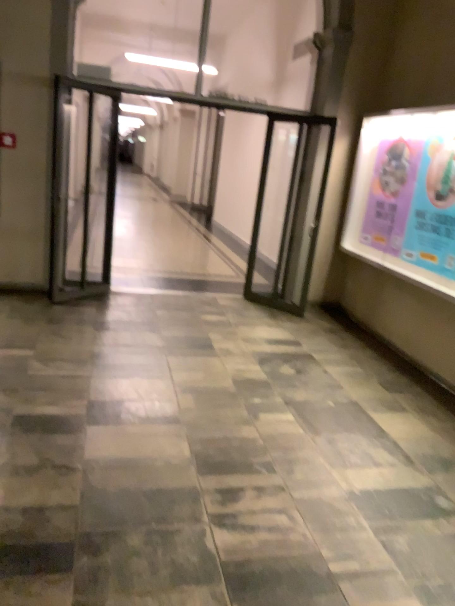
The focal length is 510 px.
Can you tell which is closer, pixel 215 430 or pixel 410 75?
pixel 215 430

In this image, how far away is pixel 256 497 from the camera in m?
2.54

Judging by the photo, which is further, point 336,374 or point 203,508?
point 336,374

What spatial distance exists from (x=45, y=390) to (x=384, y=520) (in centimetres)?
218

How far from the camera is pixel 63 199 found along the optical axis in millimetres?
4840

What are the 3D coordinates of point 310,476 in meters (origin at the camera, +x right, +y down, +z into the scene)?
(0.46, 0.98, 2.77)

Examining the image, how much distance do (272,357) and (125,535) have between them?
2443 millimetres

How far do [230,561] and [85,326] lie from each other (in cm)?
287

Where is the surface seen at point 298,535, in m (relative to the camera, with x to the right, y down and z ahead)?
(0.33, 1.08, 2.31)

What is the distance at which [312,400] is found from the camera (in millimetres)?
3703

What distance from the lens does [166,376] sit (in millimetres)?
3771

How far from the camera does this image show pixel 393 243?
193 inches

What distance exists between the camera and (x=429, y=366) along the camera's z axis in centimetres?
440

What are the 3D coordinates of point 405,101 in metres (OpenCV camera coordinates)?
(1.70, -1.85, 4.84)

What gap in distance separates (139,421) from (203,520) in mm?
928

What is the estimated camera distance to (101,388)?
3459 millimetres

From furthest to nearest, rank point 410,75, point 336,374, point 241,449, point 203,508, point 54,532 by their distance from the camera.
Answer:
1. point 410,75
2. point 336,374
3. point 241,449
4. point 203,508
5. point 54,532

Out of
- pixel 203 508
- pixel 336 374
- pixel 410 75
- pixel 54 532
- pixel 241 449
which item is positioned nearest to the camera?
pixel 54 532

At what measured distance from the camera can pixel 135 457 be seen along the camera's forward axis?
2736mm

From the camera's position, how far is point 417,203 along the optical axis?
4.65 m

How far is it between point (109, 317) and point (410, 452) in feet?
9.60

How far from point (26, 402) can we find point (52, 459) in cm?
65
